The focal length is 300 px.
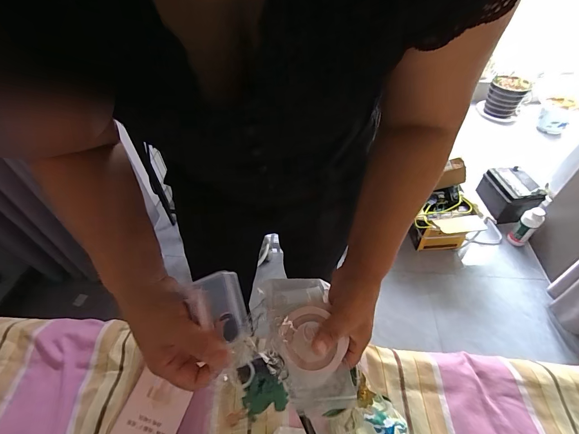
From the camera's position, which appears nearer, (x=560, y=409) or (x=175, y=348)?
(x=175, y=348)

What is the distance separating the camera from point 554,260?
1.161 metres

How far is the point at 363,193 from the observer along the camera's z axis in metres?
0.370

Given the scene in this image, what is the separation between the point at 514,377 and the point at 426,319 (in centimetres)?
69.4

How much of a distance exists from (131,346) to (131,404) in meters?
0.112

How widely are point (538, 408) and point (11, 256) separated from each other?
159.0 centimetres

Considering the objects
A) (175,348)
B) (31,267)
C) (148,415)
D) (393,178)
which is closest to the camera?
(175,348)

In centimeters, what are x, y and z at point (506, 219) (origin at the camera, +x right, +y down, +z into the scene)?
(95.7, 1.3, 134.5)

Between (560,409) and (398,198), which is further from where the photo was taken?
(560,409)

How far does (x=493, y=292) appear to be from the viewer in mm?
1266

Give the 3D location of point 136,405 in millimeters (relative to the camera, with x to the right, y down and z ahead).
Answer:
(-234, 290, 467)

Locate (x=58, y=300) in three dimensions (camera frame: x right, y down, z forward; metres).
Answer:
(-0.941, 0.340, 1.241)

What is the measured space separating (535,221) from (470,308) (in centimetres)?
45.1

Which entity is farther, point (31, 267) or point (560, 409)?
point (31, 267)

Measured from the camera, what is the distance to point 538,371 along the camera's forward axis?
19.95 inches

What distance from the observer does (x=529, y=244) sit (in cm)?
134.8

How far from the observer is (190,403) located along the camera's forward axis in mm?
484

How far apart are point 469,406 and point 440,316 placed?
30.11 inches

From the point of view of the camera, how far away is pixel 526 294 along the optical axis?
3.963 ft

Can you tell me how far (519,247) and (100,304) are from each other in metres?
1.795

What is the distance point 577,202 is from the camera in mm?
1077

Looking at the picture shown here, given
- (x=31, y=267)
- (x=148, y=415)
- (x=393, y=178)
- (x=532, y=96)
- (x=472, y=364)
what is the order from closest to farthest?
(x=393, y=178), (x=148, y=415), (x=472, y=364), (x=31, y=267), (x=532, y=96)

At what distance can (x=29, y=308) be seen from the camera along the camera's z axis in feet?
3.795
